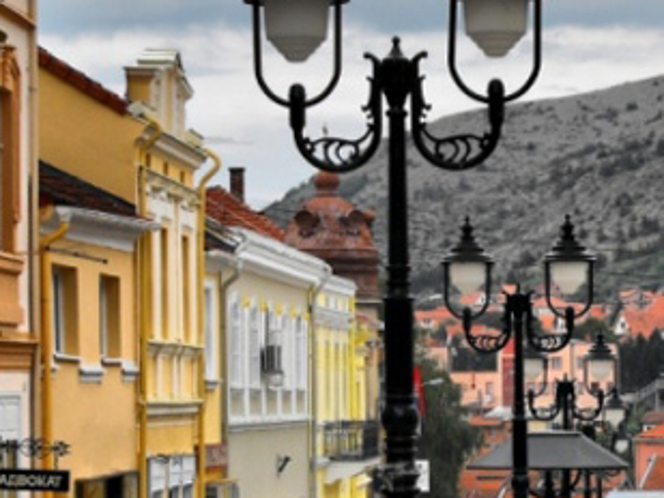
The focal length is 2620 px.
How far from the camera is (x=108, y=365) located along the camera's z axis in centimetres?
3146

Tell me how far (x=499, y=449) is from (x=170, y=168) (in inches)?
433

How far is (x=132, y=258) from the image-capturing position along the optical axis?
3291cm

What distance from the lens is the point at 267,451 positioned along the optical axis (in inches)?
1782

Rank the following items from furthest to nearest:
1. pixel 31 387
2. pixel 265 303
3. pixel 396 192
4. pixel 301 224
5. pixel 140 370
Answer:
pixel 301 224 > pixel 265 303 > pixel 140 370 > pixel 31 387 > pixel 396 192

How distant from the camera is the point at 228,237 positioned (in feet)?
135

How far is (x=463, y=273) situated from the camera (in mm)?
23945

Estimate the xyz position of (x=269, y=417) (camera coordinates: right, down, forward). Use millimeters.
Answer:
(-1079, 2919, 45426)

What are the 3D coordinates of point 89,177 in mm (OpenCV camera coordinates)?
(-2998, -887, 32693)

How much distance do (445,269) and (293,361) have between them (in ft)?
82.9

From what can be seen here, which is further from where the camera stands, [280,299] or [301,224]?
[301,224]

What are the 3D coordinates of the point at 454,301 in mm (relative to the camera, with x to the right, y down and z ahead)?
(1367, 587, 29278)

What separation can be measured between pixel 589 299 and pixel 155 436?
432 inches

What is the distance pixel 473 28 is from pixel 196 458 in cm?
2585

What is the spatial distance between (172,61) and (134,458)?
19.8 ft

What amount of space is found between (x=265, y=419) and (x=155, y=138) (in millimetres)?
12080

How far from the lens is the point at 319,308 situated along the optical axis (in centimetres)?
5383

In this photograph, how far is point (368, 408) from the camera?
6451cm

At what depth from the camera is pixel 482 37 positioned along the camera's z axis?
12.2 m

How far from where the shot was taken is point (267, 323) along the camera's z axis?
1805 inches

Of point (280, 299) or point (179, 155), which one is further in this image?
point (280, 299)

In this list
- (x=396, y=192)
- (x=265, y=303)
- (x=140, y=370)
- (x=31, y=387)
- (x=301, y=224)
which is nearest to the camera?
(x=396, y=192)
